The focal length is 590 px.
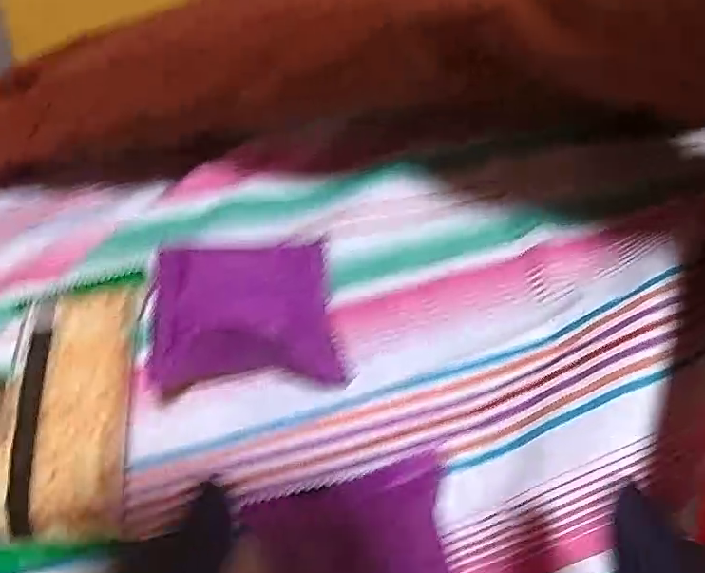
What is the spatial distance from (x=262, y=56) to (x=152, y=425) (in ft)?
0.418

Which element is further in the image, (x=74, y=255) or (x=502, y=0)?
(x=74, y=255)

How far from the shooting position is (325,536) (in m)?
0.145

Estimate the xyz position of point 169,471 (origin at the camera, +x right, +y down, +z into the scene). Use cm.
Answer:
(-5.8, 5.6, 17.0)

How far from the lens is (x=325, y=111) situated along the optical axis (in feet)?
0.680

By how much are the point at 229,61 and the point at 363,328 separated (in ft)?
0.342

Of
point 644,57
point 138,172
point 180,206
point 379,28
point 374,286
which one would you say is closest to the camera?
point 644,57

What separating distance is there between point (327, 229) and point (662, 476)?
146 mm

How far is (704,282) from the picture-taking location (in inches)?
6.56

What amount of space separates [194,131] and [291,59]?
59 millimetres

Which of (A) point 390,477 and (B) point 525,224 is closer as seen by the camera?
(A) point 390,477

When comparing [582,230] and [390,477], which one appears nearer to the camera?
[390,477]

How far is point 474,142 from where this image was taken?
241 millimetres

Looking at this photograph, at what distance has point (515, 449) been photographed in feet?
0.502

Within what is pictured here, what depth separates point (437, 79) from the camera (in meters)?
0.182

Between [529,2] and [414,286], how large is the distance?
0.331ft

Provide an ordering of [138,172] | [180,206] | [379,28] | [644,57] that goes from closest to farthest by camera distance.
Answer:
[644,57]
[379,28]
[180,206]
[138,172]

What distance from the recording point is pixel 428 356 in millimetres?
181

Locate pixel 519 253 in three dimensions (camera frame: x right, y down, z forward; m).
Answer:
(0.059, -0.012, 0.202)

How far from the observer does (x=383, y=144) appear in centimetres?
24.6

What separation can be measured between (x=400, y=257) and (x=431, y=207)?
0.027 m

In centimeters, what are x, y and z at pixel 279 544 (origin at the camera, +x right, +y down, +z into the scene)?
(-2.1, 7.0, 14.8)

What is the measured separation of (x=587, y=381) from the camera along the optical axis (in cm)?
15.8
